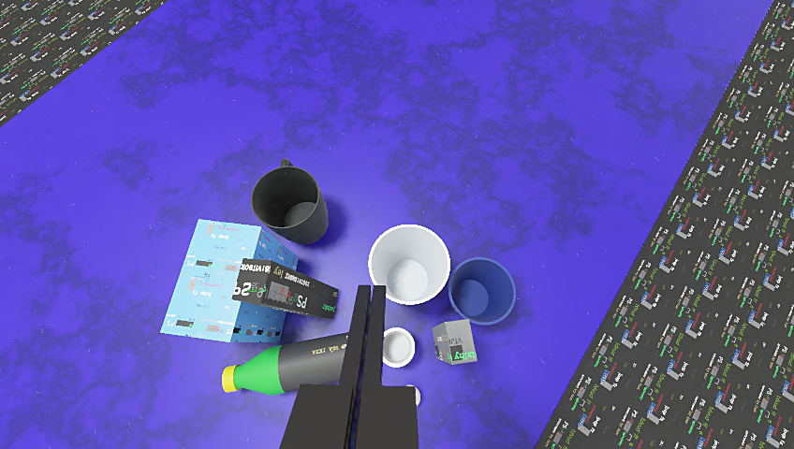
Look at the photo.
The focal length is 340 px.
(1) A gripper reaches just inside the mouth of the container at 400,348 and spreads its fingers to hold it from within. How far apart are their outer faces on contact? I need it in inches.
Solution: 1.5
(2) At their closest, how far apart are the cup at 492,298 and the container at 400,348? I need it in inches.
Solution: 2.5
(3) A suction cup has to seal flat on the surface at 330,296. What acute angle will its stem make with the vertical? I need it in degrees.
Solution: 76
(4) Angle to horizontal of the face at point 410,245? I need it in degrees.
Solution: 83
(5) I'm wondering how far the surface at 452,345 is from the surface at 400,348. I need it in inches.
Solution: 5.8
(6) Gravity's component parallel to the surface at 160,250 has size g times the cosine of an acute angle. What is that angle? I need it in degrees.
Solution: 90
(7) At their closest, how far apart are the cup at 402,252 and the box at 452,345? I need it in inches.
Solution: 1.1
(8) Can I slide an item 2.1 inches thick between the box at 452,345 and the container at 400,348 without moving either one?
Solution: no
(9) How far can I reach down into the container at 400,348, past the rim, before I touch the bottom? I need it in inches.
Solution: 1.6
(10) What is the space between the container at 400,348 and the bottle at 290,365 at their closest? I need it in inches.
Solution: 0.5
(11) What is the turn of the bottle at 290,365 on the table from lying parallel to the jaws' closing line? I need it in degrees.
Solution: 12
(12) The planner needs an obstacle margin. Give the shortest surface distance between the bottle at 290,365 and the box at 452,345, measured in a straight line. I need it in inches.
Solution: 3.4
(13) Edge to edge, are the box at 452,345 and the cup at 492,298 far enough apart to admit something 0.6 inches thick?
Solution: no
